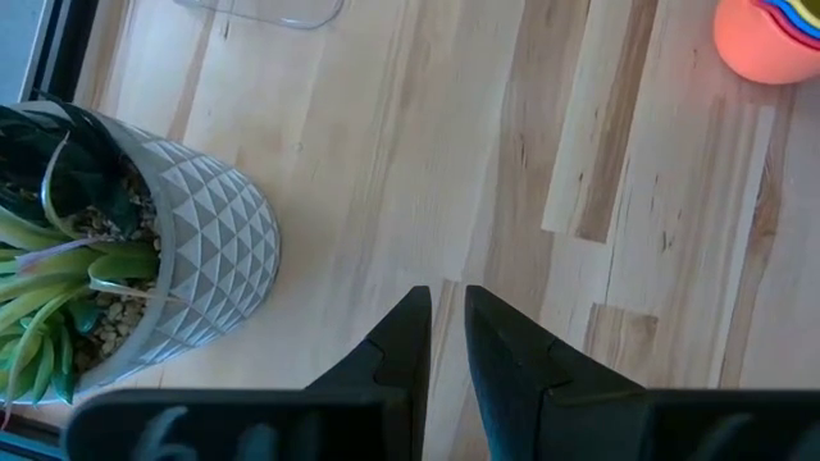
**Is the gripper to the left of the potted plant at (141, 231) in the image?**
Nope

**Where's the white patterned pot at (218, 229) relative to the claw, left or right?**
Left

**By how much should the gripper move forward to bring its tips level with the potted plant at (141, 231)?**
0.070 m

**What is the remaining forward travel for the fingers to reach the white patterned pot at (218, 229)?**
0.099 m

